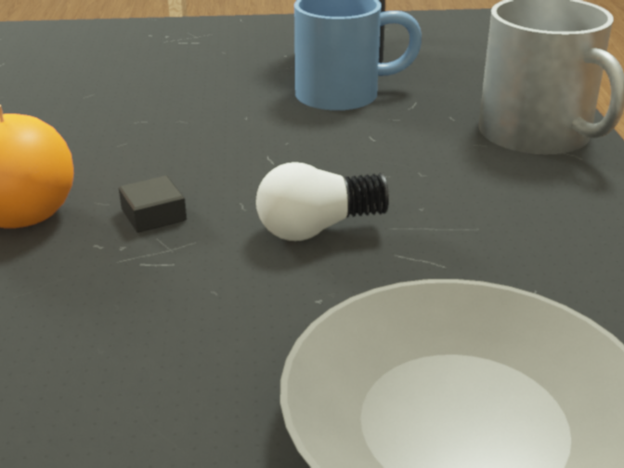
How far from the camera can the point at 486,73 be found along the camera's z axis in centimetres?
62.9

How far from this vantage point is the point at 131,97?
0.708 metres

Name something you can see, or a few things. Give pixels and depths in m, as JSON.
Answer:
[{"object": "block", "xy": [152, 203], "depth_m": 0.524}, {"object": "mug", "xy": [548, 76], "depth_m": 0.587}, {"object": "bulb", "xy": [316, 200], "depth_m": 0.495}]

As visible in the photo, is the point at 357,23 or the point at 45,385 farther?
the point at 357,23

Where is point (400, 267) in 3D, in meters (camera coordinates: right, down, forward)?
(0.052, 0.020, 0.497)

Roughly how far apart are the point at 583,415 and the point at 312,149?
0.308 meters

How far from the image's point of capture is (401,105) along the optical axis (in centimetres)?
69.3

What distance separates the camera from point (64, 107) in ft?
2.270

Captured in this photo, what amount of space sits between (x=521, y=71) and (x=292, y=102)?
0.193 metres

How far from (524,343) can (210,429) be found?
15.9 centimetres

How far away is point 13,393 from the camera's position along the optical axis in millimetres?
407

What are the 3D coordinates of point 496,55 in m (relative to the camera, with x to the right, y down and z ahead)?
(0.131, -0.127, 0.607)

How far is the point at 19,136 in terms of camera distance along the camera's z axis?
0.501 meters

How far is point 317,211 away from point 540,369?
0.518ft

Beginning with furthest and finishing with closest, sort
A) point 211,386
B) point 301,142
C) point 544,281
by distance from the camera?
point 301,142
point 544,281
point 211,386

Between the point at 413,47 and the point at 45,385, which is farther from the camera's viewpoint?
the point at 413,47

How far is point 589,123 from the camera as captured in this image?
1.968 ft

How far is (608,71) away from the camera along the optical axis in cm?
56.6
